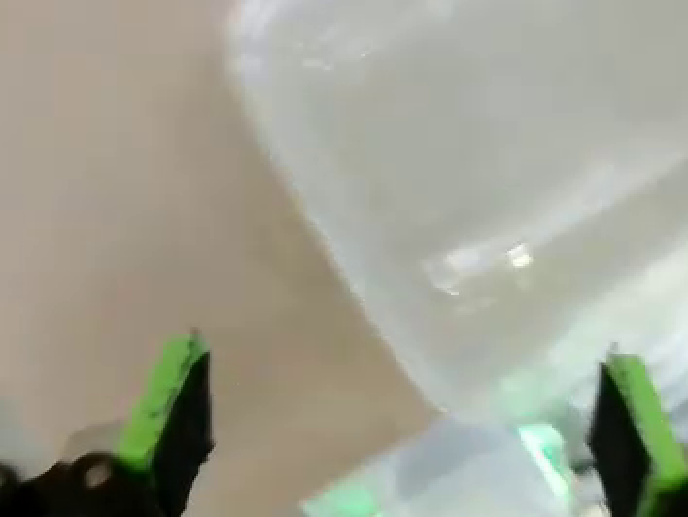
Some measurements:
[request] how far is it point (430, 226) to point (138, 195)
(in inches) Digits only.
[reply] 6.4
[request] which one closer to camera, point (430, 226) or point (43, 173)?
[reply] point (43, 173)
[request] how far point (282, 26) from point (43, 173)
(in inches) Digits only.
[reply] 5.9
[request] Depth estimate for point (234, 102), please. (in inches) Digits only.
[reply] 14.2
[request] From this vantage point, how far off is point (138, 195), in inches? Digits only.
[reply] 14.2
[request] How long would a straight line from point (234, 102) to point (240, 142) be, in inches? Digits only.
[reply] 0.9
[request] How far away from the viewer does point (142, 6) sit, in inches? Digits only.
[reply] 13.4
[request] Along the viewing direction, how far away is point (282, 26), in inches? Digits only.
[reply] 14.1
